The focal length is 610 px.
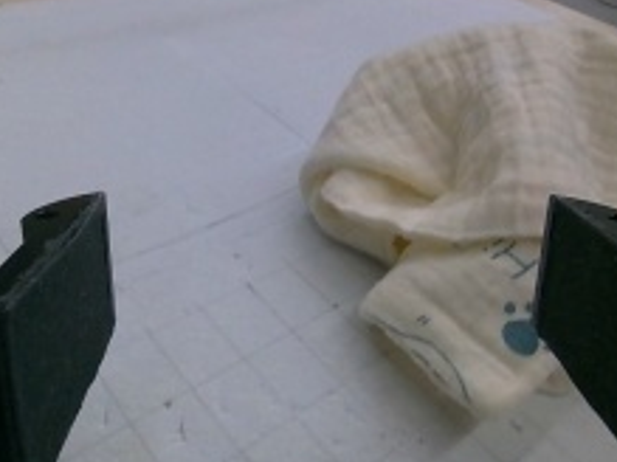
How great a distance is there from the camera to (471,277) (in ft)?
0.614

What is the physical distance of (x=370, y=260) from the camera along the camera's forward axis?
23.6cm

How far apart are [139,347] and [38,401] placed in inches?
4.61

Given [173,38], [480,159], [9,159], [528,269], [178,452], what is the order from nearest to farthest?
[178,452] → [528,269] → [480,159] → [9,159] → [173,38]

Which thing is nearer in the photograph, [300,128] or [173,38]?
[300,128]

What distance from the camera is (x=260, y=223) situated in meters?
0.241

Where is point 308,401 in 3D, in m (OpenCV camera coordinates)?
(0.000, 0.050, 0.184)

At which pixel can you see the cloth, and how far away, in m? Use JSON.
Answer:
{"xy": [511, 173], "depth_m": 0.196}

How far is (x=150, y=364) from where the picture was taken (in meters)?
0.182

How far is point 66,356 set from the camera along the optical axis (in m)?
0.080

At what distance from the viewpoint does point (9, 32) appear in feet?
1.066

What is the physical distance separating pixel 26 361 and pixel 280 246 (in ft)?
0.542

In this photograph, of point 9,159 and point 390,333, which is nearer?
point 390,333

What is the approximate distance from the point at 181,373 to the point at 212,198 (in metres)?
0.086

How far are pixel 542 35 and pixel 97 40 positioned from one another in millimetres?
235

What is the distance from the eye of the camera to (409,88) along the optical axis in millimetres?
233

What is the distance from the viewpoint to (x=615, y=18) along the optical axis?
273.9cm

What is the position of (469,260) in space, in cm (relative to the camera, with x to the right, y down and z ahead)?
(4.8, 0.9, 19.0)
